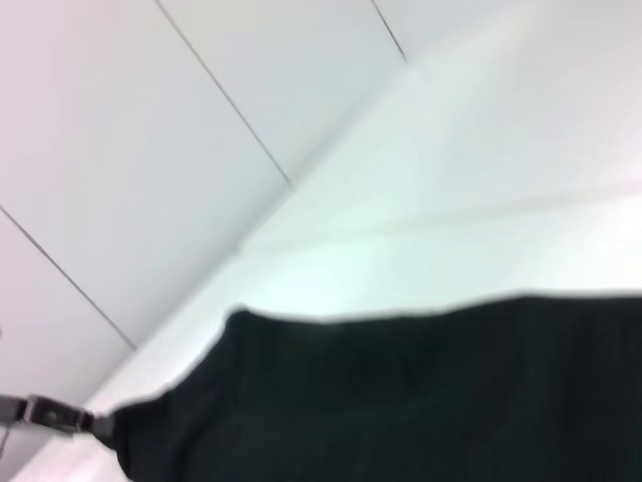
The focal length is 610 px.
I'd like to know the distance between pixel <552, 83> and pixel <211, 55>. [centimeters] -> That's roughly 57.9 centimeters.
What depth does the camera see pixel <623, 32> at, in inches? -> Looks like 33.2 inches.
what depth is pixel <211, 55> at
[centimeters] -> 108.6 centimeters from the camera.
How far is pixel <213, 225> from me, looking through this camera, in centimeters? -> Pixel <213, 225> sits about 108.5 centimeters away.
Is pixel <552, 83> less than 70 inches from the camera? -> Yes
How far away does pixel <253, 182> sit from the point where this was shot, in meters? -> Depth: 1.130 meters.
